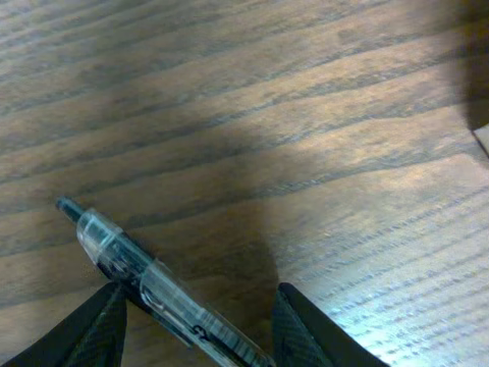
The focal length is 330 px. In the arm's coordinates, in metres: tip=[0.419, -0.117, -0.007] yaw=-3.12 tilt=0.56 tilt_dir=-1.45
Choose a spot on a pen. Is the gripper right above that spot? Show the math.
Pen: at (157, 294)
Going straight down, the gripper lands at: (194, 300)
Offset right in the image ≈ -0.010 m
Offset up in the image ≈ 0.003 m
Image right, in the arm's axes = (cos(yaw), sin(yaw)) = (cos(-3.12), sin(-3.12)) = (-1.000, -0.022)
Image up, in the arm's axes = (-sin(yaw), cos(yaw)) = (0.022, -1.000)
Move = offset right · image right + offset up · image up = -0.010 · (-1.000, -0.022) + 0.003 · (0.022, -1.000) = (0.010, -0.003) m
Target = tip + move = (0.419, -0.117) + (0.010, -0.003) = (0.429, -0.120) m
Distance to move = √(0.010² + (-0.003)²) = 0.010 m
Lined up (within 0.02 m)? 0.010 < 0.02, so yes
